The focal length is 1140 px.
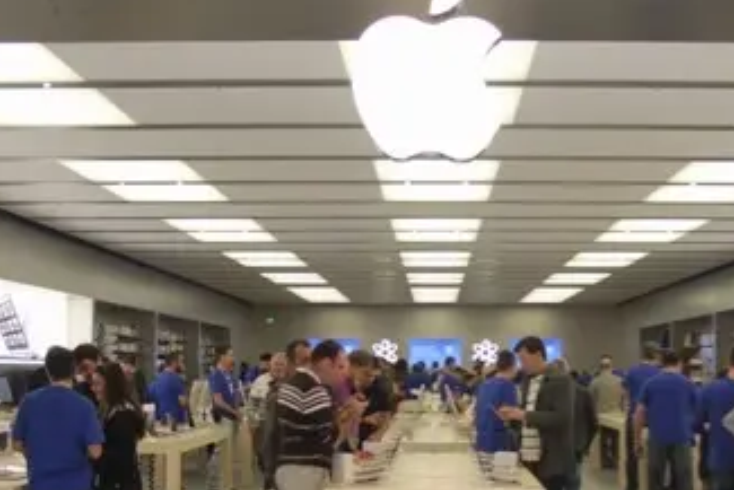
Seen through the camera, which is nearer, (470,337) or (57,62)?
(57,62)

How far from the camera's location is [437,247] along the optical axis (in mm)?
16244

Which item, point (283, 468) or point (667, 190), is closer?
point (283, 468)

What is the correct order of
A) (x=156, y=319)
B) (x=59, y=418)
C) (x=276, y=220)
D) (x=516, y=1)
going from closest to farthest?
(x=516, y=1)
(x=59, y=418)
(x=276, y=220)
(x=156, y=319)

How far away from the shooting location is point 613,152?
943 cm

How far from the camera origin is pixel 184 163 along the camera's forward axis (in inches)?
399

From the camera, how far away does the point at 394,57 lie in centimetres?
437

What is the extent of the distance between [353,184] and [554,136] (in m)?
2.64

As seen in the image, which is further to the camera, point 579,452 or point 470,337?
point 470,337

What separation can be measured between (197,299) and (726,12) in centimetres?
2016

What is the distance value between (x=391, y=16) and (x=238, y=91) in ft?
10.4

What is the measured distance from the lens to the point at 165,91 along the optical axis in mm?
7566

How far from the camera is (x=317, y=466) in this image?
20.3 feet

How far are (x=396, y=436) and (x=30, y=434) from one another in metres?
3.83

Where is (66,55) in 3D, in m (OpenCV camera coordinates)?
(-1.72, -1.08, 6.78)

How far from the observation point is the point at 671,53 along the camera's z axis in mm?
6537

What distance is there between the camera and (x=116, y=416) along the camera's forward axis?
6785 mm

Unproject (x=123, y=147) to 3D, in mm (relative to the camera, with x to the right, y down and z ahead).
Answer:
(-1965, -774, 9461)

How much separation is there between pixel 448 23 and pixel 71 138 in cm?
545

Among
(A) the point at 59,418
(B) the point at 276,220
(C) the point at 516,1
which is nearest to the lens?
(C) the point at 516,1

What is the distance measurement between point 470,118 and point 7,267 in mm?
10581

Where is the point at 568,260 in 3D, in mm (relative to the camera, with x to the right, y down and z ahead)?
(3194, 251, 18040)

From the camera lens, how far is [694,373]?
16968 millimetres
